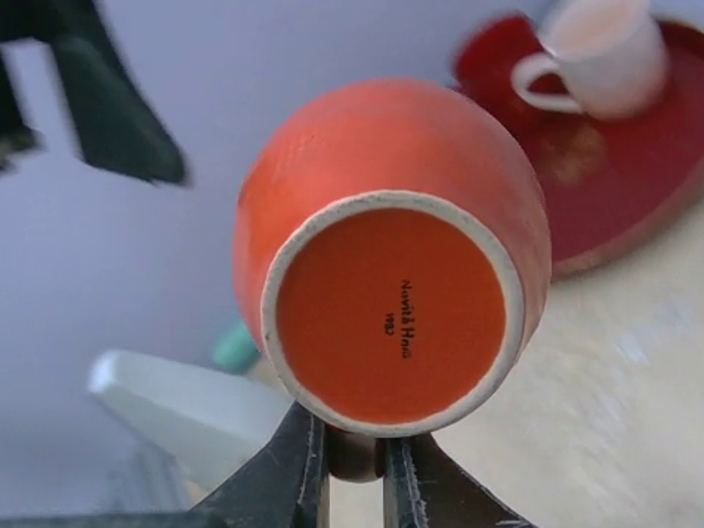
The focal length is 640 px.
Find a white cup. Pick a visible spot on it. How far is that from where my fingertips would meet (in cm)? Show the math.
Where the fingertips would meet: at (357, 439), depth: about 14.8 cm
White cup: at (602, 49), depth: about 54.0 cm
Forward = object depth - fingertip depth = 54.0 - 14.8 = 39.2 cm
Right of the fingertips: about 20.3 cm
Down from the fingertips: about -26.0 cm
Total distance = sqrt(forward^2 + right^2 + down^2) = sqrt(39.2^2 + 20.3^2 + (-26.0)^2) = 51.2 cm
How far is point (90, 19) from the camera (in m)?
0.243
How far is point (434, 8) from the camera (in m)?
0.720
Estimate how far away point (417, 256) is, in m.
0.088
